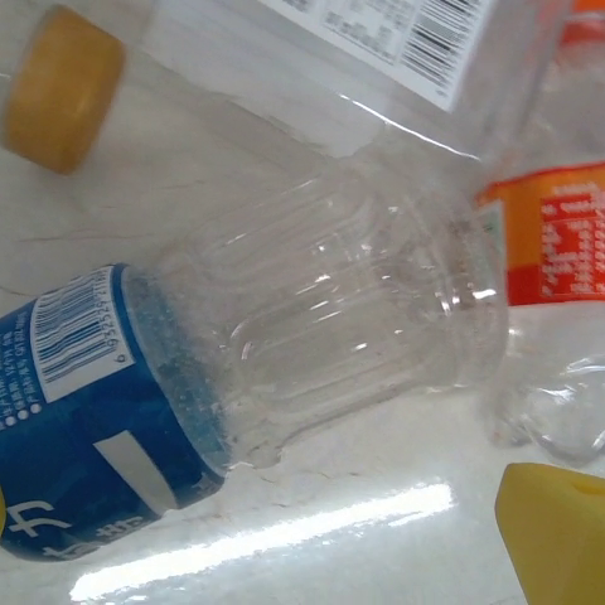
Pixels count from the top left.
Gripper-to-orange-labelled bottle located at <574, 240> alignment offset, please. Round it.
4 in right / 1 in up.
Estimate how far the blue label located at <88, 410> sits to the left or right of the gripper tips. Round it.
1 in left.
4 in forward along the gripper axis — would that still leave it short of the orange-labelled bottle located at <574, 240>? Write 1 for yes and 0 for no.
0
